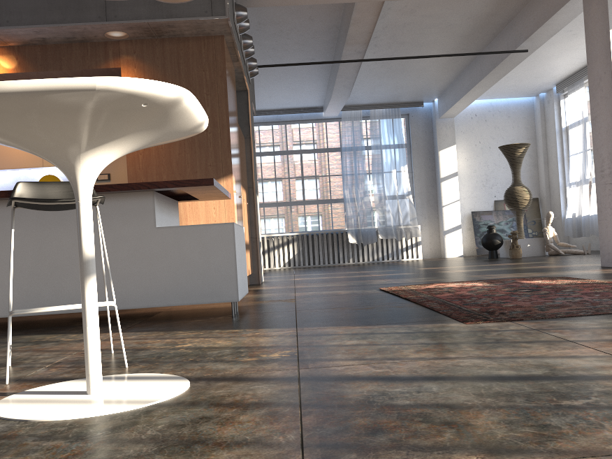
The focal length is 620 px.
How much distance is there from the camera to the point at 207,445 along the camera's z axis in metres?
1.43

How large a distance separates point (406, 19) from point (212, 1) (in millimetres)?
4721

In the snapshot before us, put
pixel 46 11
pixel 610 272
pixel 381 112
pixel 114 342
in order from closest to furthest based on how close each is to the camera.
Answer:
1. pixel 114 342
2. pixel 46 11
3. pixel 610 272
4. pixel 381 112

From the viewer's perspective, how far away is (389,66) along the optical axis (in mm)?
12324

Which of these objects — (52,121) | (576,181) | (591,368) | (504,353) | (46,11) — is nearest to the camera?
(52,121)

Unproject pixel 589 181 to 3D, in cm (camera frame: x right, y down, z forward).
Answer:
(643, -108, 1392)

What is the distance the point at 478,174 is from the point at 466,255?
2.11 meters

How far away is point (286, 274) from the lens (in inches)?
454

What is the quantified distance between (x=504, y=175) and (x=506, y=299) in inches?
490

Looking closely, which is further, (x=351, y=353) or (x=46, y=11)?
(x=46, y=11)

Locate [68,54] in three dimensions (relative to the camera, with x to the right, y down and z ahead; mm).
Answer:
(-2448, -1796, 6446)

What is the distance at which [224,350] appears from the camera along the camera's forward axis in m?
2.84

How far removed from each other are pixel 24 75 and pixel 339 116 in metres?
10.2

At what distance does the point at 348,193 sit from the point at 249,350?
13.0 meters

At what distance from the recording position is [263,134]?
51.7ft

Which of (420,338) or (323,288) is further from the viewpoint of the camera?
(323,288)

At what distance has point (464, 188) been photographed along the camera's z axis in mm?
15869

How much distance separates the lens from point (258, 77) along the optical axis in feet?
41.2

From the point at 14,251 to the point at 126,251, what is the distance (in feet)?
2.49

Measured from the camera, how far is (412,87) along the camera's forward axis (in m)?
14.1

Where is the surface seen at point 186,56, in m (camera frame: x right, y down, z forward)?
(-1.24, -1.79, 6.46)

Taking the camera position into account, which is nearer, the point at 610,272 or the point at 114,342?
the point at 114,342

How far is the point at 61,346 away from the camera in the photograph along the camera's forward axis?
3.35 metres
